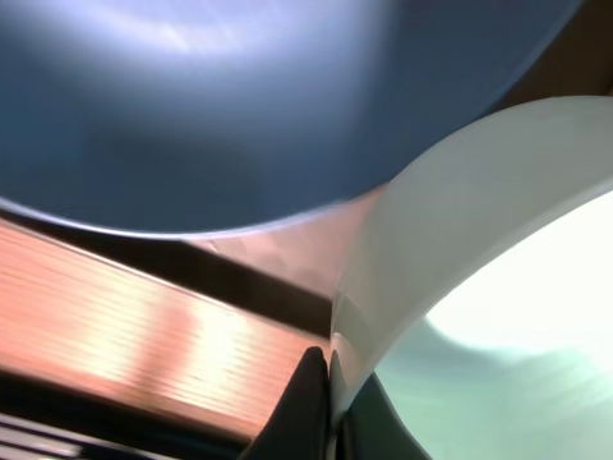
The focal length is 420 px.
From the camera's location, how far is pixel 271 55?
13.9cm

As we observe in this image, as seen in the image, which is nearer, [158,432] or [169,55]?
[169,55]

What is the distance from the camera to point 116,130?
0.486 feet

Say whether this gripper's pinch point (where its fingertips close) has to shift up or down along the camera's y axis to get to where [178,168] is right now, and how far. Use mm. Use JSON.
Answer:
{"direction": "up", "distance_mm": 56}

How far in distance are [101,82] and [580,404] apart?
0.639 feet

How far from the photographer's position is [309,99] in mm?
145

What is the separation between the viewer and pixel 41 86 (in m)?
0.143

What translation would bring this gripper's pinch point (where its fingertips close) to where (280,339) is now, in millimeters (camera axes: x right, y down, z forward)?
(-17, 21, 116)

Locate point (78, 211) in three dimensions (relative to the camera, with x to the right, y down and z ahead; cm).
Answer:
(-7.3, -0.6, 13.5)

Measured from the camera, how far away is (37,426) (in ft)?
0.773

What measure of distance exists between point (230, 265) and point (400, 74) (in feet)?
0.350

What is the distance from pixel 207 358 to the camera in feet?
0.726

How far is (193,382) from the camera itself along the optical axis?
0.765 feet

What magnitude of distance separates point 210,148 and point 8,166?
63 millimetres

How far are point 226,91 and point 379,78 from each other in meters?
0.053

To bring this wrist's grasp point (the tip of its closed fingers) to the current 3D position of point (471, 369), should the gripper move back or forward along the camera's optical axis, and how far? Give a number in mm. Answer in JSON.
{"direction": "forward", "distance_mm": 43}

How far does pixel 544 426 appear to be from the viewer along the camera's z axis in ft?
0.430

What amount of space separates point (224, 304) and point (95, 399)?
11.4 centimetres

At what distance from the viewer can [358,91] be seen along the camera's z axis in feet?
0.466

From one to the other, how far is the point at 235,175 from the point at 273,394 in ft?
0.472

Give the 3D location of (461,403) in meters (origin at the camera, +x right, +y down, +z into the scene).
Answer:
(0.051, 0.057, 0.134)

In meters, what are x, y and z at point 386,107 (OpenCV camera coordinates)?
(0.027, -0.041, 0.139)

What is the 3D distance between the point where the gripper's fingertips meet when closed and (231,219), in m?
0.063
